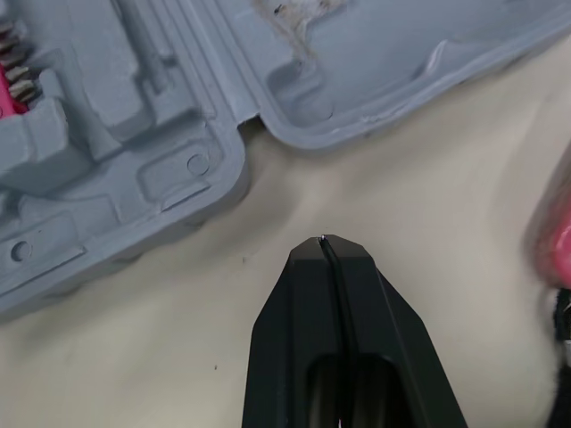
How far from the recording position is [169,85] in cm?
12.8

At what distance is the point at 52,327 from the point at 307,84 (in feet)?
0.396

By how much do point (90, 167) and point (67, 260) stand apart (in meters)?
0.039

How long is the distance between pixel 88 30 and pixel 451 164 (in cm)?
14.1

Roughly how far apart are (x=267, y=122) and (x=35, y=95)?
0.094 metres

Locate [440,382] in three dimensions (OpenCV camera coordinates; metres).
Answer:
(0.024, 0.027, 0.056)

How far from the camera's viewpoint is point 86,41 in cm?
12.9

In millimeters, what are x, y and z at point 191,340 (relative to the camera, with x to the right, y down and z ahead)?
(-31, 40, 112)

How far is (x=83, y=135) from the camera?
127mm

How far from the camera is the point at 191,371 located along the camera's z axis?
0.361 ft

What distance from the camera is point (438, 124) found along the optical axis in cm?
12.3

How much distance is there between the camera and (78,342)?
115 millimetres

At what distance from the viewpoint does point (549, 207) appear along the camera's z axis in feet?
0.362

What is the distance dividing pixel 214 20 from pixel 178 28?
0.014 metres

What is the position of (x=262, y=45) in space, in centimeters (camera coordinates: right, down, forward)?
(-0.9, -5.8, 11.9)

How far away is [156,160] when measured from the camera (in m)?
0.126

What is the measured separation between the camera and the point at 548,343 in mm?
105

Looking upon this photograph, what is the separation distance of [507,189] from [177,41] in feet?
0.412
